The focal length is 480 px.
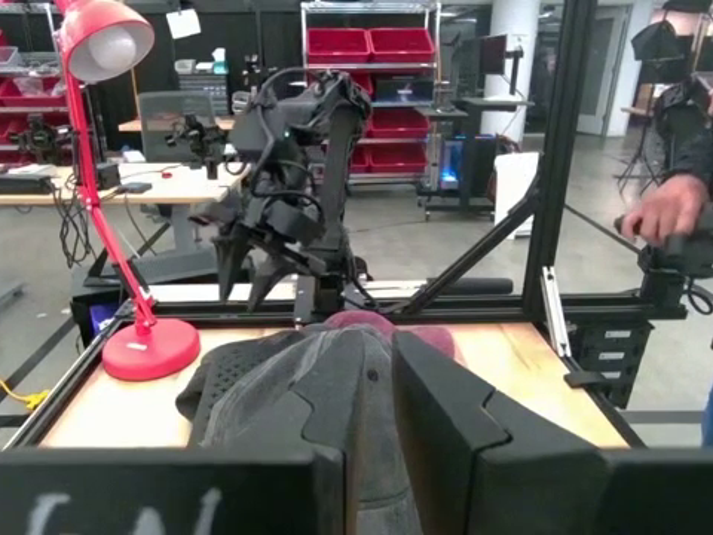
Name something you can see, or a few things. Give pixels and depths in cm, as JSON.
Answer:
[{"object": "red lamp", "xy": [91, 182], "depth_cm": 73.9}]

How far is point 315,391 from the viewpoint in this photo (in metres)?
0.074

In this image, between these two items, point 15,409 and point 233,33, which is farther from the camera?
point 233,33

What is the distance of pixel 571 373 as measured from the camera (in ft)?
2.360

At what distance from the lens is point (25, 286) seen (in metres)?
2.972

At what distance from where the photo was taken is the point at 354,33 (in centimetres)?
363.9

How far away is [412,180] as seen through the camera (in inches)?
161.63

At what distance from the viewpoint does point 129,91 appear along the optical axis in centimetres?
355.8

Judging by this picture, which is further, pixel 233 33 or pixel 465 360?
pixel 233 33

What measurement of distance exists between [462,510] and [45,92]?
4.324m

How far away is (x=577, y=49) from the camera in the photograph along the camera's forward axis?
0.695 metres

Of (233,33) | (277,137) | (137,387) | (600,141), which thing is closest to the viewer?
(277,137)

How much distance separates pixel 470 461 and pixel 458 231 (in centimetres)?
381.0

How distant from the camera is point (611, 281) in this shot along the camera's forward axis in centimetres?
303.4

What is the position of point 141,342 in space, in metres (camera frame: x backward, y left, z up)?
(-0.740, 0.338, -0.118)

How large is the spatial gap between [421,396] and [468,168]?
3.988 meters

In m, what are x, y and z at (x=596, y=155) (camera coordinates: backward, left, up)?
(-5.154, -2.517, 1.181)

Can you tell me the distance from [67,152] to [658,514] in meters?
2.978
